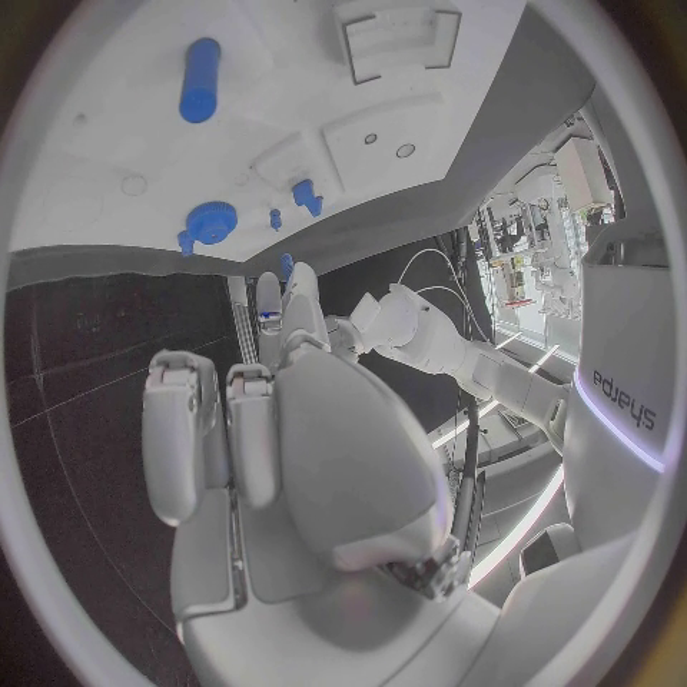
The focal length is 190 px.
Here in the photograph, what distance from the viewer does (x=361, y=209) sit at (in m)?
0.31

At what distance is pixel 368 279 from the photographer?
86.5 centimetres

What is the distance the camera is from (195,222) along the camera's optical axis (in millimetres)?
161

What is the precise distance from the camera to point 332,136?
13.5cm

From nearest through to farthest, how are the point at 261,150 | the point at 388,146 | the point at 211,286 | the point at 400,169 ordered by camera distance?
the point at 261,150
the point at 388,146
the point at 400,169
the point at 211,286

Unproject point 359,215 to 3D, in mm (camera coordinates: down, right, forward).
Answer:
(-192, 42, 332)

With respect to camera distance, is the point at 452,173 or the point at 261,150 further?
the point at 452,173

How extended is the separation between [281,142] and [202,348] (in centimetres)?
75.1

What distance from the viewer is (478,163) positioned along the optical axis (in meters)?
0.20

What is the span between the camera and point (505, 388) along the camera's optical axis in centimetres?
36.4

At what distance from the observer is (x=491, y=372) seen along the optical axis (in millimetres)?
393

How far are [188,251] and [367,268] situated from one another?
2.499ft

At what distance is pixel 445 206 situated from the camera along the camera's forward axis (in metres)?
0.37

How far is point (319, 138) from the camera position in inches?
5.28

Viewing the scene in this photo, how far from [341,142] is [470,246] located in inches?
53.75

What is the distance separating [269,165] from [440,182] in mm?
278

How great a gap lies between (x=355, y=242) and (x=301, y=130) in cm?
38.0

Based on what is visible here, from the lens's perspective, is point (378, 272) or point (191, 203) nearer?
point (191, 203)

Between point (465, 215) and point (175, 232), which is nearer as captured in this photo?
point (175, 232)

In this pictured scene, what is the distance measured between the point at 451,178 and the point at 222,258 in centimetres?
41.3

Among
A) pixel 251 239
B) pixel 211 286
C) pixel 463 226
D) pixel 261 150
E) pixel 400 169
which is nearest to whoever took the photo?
pixel 261 150

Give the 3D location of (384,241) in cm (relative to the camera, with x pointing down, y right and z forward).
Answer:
(-24.8, 14.2, 54.6)

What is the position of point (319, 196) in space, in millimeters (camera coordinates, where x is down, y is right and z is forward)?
(-150, -23, 219)
